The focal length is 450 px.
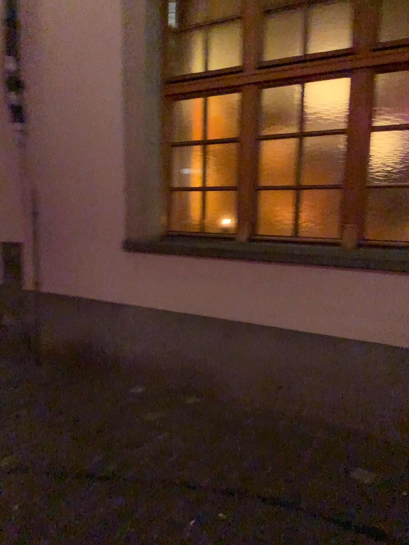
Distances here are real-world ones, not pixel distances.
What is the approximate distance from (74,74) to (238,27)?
50.0 inches

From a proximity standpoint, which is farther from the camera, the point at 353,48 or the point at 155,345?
the point at 155,345

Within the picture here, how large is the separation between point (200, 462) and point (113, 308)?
150 cm

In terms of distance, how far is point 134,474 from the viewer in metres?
2.17

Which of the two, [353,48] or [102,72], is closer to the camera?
[353,48]

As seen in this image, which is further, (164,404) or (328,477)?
(164,404)

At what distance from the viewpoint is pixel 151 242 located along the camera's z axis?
127 inches

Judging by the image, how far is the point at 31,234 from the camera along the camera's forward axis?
12.2ft

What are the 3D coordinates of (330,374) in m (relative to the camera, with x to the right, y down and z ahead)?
(0.73, 0.62, 2.60)

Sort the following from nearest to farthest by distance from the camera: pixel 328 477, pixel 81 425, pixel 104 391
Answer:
pixel 328 477, pixel 81 425, pixel 104 391

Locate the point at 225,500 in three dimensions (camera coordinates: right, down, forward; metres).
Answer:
(0.10, 1.02, 1.96)

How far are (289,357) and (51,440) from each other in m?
1.45

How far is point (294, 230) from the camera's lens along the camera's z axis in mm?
2822

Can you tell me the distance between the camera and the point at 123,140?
122 inches

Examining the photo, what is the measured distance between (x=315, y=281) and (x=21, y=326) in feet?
8.23

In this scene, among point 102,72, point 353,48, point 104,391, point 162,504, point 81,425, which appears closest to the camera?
point 162,504

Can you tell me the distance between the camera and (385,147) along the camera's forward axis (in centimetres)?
259

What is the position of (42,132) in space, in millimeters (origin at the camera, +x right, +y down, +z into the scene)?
(-1222, -1022, 3430)

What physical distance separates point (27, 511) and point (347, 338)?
1.78 meters

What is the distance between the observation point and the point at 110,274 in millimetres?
3424

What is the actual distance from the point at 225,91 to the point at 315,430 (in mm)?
2237

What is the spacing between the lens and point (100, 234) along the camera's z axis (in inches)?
137

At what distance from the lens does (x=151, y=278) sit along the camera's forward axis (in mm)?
3250
